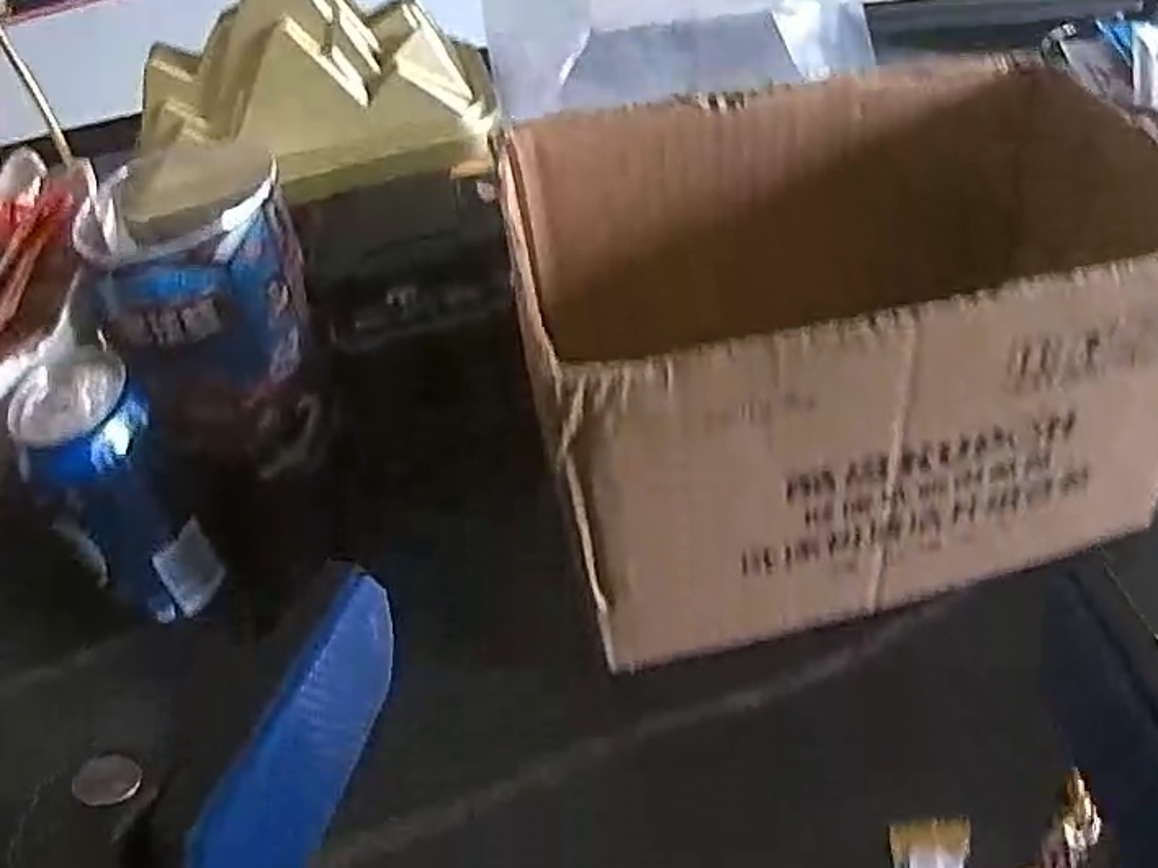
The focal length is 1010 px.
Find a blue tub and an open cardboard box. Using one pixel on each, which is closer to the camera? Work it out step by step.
Blue tub: pixel (203, 299), depth ≈ 36.7 cm
Open cardboard box: pixel (874, 332), depth ≈ 28.8 cm
Depths: 28.8 < 36.7
Answer: open cardboard box
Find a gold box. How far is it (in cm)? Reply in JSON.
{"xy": [309, 95], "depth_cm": 46.9}
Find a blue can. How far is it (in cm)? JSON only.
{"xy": [113, 487], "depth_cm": 32.2}
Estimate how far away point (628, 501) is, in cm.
30.5
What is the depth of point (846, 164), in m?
0.42
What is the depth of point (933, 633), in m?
0.37
